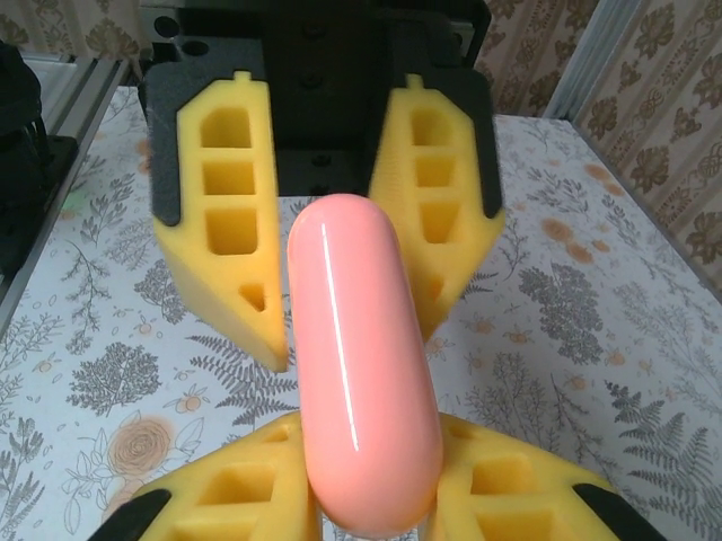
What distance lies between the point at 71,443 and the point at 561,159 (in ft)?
2.214

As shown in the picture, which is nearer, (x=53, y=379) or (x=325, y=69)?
(x=325, y=69)

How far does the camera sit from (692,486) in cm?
34.4

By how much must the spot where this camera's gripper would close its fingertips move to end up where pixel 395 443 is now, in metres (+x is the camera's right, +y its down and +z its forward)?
(0.003, -0.011, -0.030)

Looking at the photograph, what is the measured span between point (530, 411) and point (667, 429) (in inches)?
4.86

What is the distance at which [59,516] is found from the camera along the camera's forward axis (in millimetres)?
267

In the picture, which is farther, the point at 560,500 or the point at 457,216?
the point at 457,216

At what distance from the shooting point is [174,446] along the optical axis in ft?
0.997

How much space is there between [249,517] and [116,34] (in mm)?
753

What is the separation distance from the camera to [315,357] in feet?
0.232

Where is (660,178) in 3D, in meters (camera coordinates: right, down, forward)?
(0.423, -0.131, 0.623)

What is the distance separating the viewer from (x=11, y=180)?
394 millimetres

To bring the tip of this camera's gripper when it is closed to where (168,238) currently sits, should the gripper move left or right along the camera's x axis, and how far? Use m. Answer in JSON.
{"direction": "left", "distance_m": 0.041}

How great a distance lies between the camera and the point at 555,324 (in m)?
0.435

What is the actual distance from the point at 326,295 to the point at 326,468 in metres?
0.026

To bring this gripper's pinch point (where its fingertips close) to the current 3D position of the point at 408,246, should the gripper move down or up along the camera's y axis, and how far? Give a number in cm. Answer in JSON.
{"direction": "up", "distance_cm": 4.1}

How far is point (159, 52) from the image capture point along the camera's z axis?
0.113 meters

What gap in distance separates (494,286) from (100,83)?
583 millimetres

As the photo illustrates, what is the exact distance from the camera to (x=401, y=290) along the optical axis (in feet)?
0.246

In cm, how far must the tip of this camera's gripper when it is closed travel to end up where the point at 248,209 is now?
5.5

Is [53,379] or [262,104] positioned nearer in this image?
[262,104]

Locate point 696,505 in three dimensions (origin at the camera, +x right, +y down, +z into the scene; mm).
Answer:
(255, 181, 335)

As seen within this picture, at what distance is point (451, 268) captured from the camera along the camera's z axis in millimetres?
99

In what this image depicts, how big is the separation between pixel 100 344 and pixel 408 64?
0.339m

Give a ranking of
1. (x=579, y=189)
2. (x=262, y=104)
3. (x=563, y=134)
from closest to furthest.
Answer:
(x=262, y=104) < (x=579, y=189) < (x=563, y=134)

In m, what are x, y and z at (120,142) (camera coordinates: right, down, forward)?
(-0.290, -0.152, 0.518)

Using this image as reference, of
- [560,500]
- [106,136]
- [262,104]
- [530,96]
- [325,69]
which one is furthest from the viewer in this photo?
[530,96]
